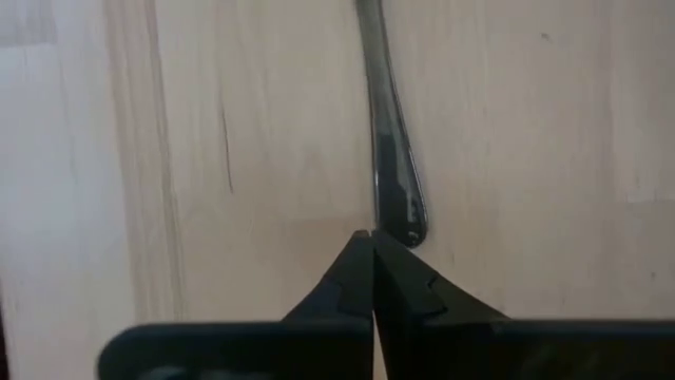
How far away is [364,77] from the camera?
14.2 centimetres

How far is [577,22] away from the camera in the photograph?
0.446 ft

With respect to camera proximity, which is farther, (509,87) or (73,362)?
(73,362)

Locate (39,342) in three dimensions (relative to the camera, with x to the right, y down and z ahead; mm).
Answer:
(-141, 73, 161)

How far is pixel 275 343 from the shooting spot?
0.109ft

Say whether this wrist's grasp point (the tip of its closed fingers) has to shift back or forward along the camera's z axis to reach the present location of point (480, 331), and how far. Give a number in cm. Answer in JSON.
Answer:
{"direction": "back", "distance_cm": 7.1}

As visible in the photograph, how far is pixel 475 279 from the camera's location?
14.5cm

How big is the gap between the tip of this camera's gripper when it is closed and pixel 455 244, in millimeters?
53

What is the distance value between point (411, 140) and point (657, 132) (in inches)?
3.88

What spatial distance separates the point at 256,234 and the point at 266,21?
0.300 ft

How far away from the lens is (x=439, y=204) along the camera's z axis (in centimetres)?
14.3

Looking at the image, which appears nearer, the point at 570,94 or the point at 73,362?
the point at 570,94

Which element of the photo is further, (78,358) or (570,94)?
(78,358)

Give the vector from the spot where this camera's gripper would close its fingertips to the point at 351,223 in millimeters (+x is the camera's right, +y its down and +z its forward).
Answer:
(-4, -4, 37)

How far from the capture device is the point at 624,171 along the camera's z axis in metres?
0.138

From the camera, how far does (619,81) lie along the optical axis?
0.136 metres

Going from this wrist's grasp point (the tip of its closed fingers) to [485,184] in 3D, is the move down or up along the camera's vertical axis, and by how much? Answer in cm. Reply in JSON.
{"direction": "up", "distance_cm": 2.0}

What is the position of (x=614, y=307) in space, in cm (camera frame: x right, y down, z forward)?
(11.7, 5.0, 14.2)

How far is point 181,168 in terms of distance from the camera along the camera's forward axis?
0.151m

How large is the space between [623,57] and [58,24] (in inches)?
9.49

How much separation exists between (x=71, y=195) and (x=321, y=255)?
0.118 metres

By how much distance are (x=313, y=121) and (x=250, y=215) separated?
4.9cm

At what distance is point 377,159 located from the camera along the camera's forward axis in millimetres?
141

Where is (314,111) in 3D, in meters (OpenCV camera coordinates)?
(-0.009, -0.033, 0.145)

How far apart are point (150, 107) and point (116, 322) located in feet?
0.331
